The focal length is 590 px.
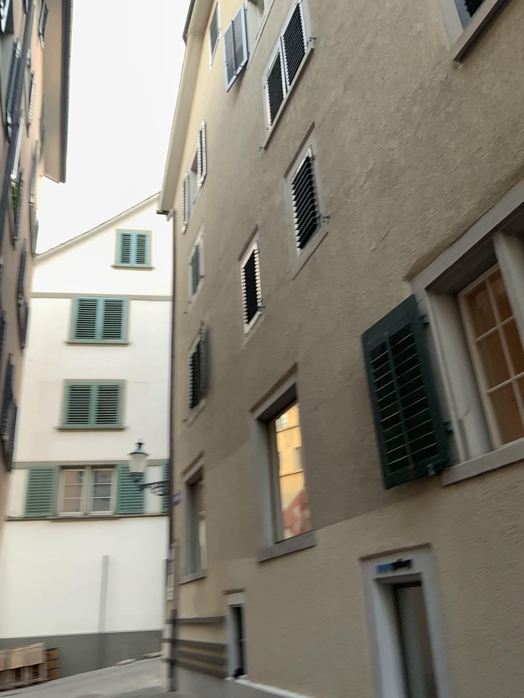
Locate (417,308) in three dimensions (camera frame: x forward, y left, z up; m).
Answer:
(4.58, -1.21, 0.31)

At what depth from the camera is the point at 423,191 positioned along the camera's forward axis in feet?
15.2

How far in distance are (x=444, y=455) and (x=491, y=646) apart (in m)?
1.20

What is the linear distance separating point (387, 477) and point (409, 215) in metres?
2.12

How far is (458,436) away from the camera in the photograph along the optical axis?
4137mm

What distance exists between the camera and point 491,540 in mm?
3615

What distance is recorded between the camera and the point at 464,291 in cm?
472

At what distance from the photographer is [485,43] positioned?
4.12m

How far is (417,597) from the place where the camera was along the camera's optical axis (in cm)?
430

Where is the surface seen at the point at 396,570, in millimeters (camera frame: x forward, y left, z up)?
(4574, -1035, -1740)

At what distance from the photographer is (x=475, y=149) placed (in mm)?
4109

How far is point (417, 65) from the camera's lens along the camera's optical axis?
4668 mm

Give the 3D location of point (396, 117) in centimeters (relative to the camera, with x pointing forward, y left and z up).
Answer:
(491, -111, 193)

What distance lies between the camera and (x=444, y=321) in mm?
4504
